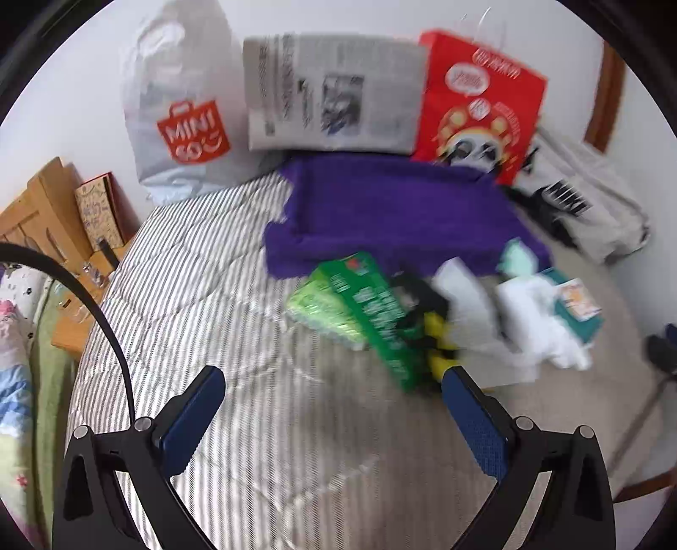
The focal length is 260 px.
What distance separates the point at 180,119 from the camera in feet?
0.701

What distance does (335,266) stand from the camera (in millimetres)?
211

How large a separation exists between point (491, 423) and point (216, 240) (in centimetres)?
31.4

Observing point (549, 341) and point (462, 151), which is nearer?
point (549, 341)

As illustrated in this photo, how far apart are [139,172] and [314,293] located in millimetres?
337

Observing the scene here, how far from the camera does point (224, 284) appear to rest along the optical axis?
25.0 cm

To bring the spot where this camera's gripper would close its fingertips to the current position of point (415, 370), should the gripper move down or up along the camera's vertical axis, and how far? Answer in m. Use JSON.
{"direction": "down", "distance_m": 0.024}

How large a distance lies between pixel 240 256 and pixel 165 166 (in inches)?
7.40

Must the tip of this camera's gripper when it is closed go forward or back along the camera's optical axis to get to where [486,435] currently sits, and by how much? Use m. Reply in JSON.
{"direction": "back", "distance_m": 0.063}

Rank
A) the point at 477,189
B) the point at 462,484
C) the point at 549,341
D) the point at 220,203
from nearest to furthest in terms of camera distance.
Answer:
1. the point at 462,484
2. the point at 549,341
3. the point at 220,203
4. the point at 477,189

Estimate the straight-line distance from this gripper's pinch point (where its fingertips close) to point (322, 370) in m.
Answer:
0.077

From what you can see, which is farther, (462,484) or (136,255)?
(136,255)

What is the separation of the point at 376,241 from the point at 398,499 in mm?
217

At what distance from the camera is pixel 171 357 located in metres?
0.197

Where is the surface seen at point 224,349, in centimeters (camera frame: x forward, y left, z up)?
(20.7, 9.5, -4.8)

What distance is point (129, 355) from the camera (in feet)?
0.629

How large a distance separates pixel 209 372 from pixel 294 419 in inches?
4.08

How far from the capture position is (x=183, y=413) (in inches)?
2.81

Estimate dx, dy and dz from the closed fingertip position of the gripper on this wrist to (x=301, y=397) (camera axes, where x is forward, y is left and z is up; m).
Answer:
(0.057, 0.025, -0.045)

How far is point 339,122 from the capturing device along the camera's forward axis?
32.4cm

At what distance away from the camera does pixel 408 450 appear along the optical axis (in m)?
0.163

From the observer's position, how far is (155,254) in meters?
0.272

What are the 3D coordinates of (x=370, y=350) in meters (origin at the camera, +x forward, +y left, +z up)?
(0.214, -0.030, -0.048)

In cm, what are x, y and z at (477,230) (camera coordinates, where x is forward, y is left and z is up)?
(32.2, -20.3, 9.1)

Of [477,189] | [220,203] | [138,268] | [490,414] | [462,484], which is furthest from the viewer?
[477,189]

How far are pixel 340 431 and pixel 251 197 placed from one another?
0.320 m

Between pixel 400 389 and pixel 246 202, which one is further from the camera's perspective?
pixel 246 202
